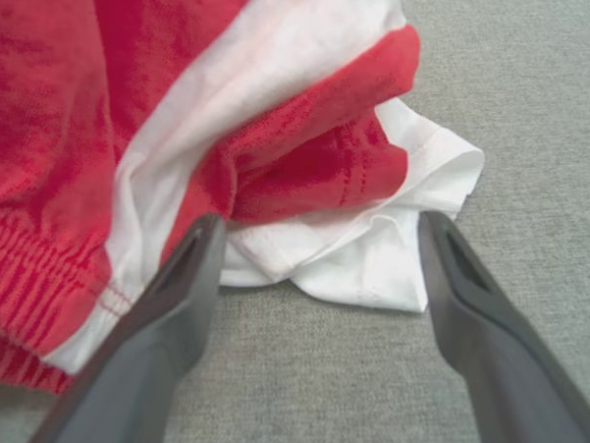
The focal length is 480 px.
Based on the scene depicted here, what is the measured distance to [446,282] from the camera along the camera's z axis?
85mm

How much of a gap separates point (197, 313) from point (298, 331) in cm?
6.7

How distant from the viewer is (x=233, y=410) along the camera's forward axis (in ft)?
0.450

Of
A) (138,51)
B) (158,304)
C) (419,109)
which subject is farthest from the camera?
(419,109)

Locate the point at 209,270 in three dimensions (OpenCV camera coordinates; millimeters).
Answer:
(-16, 9, 95)

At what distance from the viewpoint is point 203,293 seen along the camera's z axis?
90mm

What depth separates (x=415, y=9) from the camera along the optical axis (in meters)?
0.275

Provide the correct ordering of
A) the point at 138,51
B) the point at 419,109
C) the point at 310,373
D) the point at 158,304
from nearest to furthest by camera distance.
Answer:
the point at 158,304
the point at 138,51
the point at 310,373
the point at 419,109

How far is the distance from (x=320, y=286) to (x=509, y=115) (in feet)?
0.393

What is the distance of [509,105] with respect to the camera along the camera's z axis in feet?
0.690

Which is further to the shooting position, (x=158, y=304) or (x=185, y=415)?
(x=185, y=415)

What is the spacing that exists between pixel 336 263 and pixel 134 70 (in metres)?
0.083

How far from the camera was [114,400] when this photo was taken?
0.066m

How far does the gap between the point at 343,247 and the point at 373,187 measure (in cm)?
2.3

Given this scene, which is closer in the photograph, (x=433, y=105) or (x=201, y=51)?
(x=201, y=51)

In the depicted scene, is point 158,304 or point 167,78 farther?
point 167,78

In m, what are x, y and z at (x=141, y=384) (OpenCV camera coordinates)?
(-0.022, 0.023, 0.070)

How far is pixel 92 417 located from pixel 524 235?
0.148 meters

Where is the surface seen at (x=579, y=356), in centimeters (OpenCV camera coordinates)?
(8.2, 3.9, 14.0)

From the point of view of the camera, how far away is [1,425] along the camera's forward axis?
13.9 centimetres

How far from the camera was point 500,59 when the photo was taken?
0.236 meters

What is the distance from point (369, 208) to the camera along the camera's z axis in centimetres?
15.9

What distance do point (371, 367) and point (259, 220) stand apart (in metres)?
0.054
